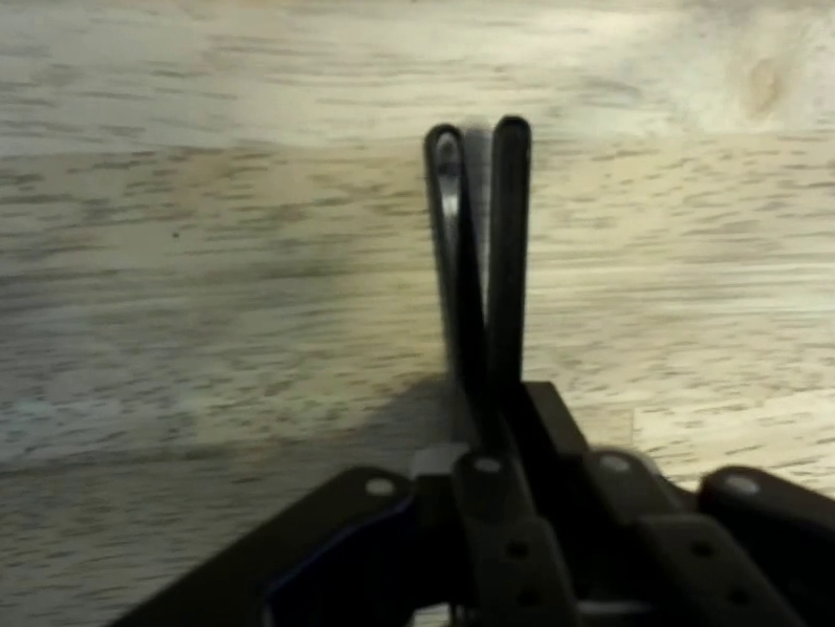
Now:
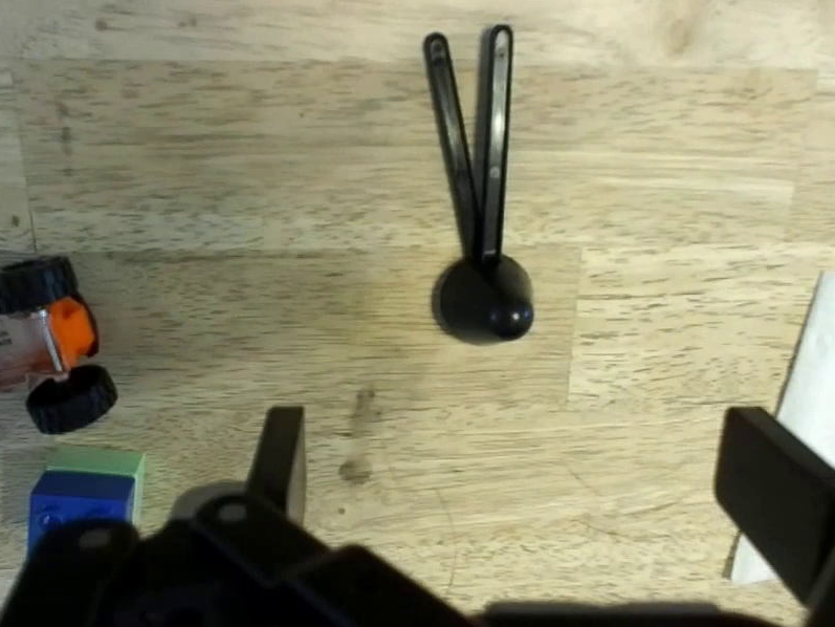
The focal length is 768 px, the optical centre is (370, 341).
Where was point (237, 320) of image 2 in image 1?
[91, 565]
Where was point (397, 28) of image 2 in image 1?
[323, 92]
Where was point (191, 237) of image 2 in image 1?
[2, 441]
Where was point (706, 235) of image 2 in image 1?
[815, 377]
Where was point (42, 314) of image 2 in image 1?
out of view
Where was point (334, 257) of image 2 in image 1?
[246, 453]
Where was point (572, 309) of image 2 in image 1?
hidden
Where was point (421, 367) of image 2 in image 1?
hidden
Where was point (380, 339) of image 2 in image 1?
hidden
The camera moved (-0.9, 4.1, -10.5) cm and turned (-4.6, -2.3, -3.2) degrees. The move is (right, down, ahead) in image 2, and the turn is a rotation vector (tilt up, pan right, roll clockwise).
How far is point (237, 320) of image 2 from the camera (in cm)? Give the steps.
Match in image 1: (91, 565)
Lens distortion: small
With the camera's turn undone = (91, 565) rotated by (4.6, 2.3, 3.2) degrees = (120, 483)
Shift in y = 483 - 320 = 163 px
Pixels from centre = 483 - 341 = 142 px
Depth = (focal length · move down - pixels from centre · move ahead) / shift = (768 · 4.1 - 142 · (-10.5)) / 163 = (3148.8 - (-1491)) / 163 = 4639.8 / 163 = 28.5 cm
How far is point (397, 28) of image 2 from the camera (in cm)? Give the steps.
Match in image 1: (323, 92)
Lens distortion: small
With the camera's turn undone = (323, 92) rotated by (4.6, 2.3, 3.2) degrees = (369, 21)
Shift in x = 369 - 397 = -28 px
Pixels from centre = 369 - 370 = -1 px
Depth = (focal length · move right - pixels from centre · move ahead) / shift = (768 · (-0.9) - (-1) · (-10.5)) / (-28) = (-691.2 - 10.5) / (-28) = -701.7 / (-28) = 25.1 cm
